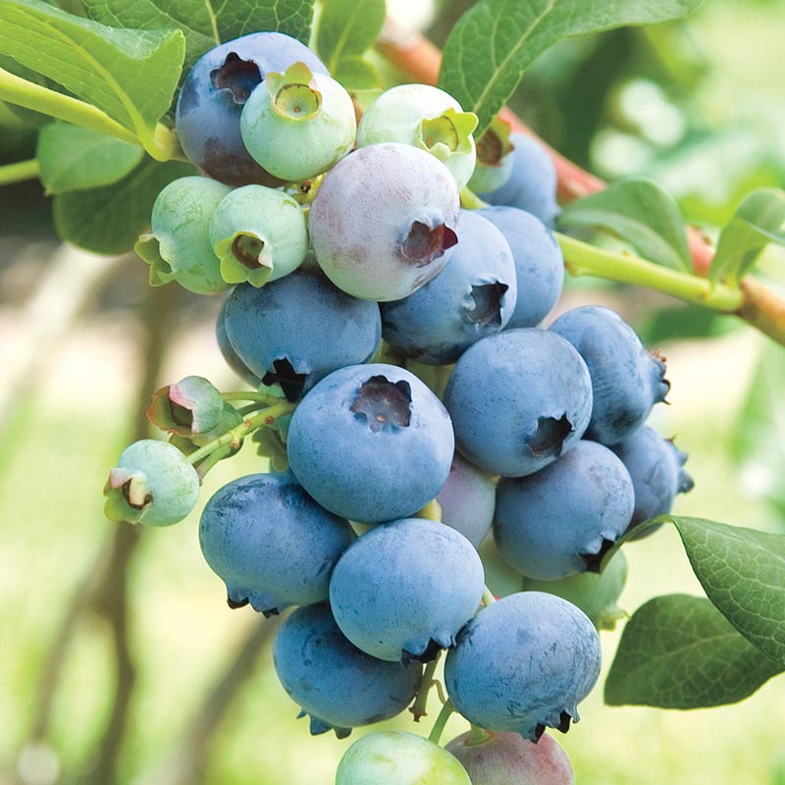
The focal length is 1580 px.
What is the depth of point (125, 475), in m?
0.142
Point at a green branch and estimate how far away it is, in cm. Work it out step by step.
Pixel: (646, 275)
Opposite edges: (561, 249), (742, 302)
Apparent size = sqrt((742 - 561)**2 + (302 - 249)**2) = 189 px
Physical size ~ 2.4 cm
Distance from the camera = focal length * physical size / apparent size = 1580 * 2.4 / 189 = 20.1 cm
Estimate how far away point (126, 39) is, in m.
0.153
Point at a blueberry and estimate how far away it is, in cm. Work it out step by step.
Pixel: (371, 443)
Opposite edges: (290, 423), (449, 462)
Apparent size = sqrt((449 - 290)**2 + (462 - 423)**2) = 164 px
Physical size ~ 1.5 cm
Distance from the camera = focal length * physical size / apparent size = 1580 * 1.5 / 164 = 14.5 cm
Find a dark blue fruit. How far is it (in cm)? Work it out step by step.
Pixel: (338, 675)
Opposite edges: (277, 634), (398, 712)
Apparent size = sqrt((398 - 277)**2 + (712 - 634)**2) = 144 px
Physical size ~ 1.4 cm
Distance from the camera = focal length * physical size / apparent size = 1580 * 1.4 / 144 = 15.4 cm
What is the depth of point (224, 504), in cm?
15.2
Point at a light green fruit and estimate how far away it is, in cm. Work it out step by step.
Pixel: (423, 126)
Opposite edges: (371, 104), (474, 147)
Apparent size = sqrt((474 - 371)**2 + (147 - 104)**2) = 112 px
Physical size ~ 1.1 cm
Distance from the camera = focal length * physical size / apparent size = 1580 * 1.1 / 112 = 15.5 cm
